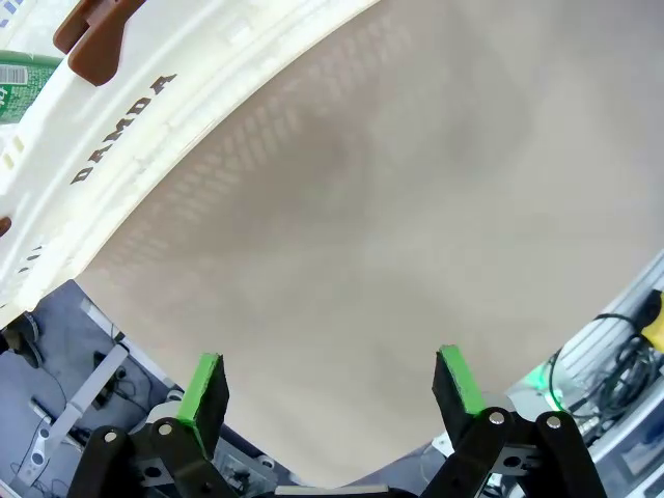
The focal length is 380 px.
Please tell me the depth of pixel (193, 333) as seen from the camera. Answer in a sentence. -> The range from the camera to pixel (193, 333) is 32.6 cm.
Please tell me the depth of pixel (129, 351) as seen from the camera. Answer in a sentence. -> The range from the camera to pixel (129, 351) is 130.1 cm.
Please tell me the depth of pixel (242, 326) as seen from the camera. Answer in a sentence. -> The range from the camera to pixel (242, 326) is 32.3 cm.
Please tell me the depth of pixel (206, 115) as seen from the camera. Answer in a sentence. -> The range from the camera to pixel (206, 115) is 23.7 cm.
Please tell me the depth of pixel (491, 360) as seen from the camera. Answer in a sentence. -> The range from the camera to pixel (491, 360) is 33.7 cm.
